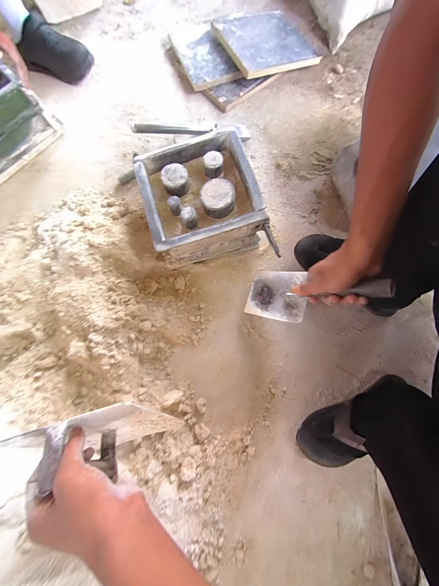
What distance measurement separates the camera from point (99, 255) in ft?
1.60

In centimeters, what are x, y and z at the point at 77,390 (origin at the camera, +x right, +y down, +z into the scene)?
(-30.0, 20.5, 46.1)

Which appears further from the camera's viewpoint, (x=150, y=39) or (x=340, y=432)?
(x=150, y=39)

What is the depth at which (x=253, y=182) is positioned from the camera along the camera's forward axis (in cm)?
46.3

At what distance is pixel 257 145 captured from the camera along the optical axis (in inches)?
24.19

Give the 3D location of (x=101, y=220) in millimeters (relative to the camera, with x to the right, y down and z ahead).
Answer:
(-295, -179, 544)

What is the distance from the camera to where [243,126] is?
61.1 centimetres

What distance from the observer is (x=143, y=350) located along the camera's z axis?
1.608 feet

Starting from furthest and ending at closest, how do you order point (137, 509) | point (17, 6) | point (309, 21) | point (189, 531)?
point (309, 21)
point (17, 6)
point (189, 531)
point (137, 509)

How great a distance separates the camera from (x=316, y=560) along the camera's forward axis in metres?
0.43

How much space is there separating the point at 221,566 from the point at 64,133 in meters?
1.08

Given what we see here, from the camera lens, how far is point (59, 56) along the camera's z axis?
598 mm

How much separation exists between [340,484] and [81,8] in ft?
4.85

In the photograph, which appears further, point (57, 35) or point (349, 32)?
point (349, 32)

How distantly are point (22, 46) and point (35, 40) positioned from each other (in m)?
0.05

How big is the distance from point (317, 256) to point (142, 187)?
41.6cm

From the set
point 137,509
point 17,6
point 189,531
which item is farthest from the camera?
point 17,6

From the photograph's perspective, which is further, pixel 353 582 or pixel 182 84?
pixel 182 84

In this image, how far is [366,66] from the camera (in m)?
0.66

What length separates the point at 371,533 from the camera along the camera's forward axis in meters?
0.44

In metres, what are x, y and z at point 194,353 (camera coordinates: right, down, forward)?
(-0.059, 0.142, 0.513)

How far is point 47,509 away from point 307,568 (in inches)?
20.58

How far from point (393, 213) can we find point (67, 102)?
874 mm
